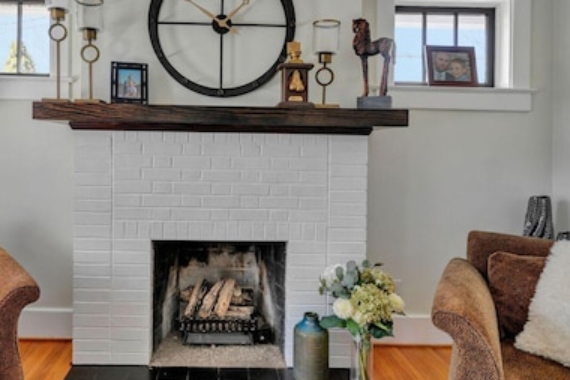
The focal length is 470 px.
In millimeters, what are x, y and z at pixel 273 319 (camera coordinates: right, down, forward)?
(-78, 702, 2724)

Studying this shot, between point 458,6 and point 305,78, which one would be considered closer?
point 305,78

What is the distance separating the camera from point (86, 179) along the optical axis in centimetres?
231

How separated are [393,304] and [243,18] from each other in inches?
62.3

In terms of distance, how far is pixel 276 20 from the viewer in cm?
247

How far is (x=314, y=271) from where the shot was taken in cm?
252

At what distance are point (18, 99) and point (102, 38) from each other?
2.19 ft

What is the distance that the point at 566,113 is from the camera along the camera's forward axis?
2.91 meters

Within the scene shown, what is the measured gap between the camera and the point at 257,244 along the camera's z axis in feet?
8.75

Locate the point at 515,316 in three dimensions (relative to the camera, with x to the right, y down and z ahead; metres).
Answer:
(0.89, 0.48, 2.07)

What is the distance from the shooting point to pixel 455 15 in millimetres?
2986

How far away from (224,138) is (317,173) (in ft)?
1.67

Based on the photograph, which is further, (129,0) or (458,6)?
(458,6)

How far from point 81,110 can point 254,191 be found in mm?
938

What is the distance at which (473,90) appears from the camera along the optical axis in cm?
290

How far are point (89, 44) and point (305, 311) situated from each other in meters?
1.74

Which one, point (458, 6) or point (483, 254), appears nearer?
point (483, 254)

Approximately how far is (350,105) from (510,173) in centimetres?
112

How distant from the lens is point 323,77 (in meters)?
2.54

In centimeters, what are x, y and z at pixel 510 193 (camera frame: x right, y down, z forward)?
(131, 0, 302)

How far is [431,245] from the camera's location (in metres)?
3.00
